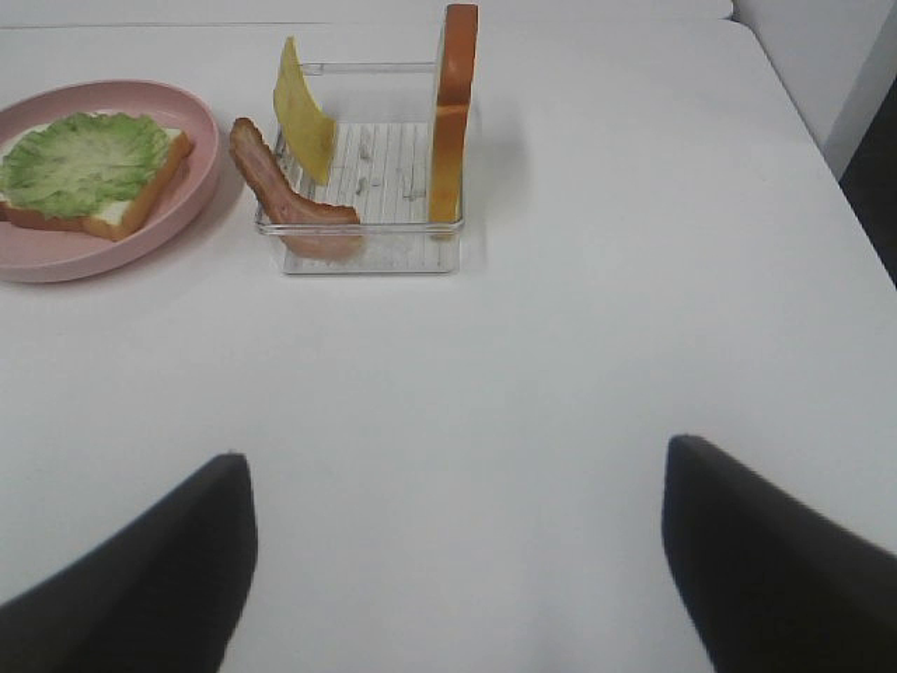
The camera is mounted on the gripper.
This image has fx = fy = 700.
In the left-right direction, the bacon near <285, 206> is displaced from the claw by 0.10 m left.
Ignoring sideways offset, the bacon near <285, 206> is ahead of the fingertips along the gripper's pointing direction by 0.35 m.
